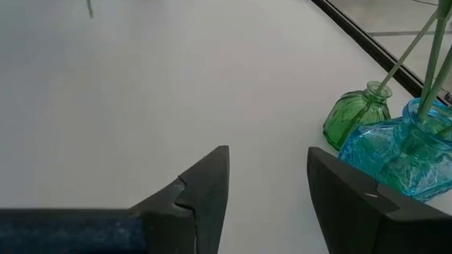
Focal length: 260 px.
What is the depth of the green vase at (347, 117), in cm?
28.6
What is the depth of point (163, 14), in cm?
45.0
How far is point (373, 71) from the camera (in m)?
0.443
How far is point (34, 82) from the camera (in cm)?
29.9
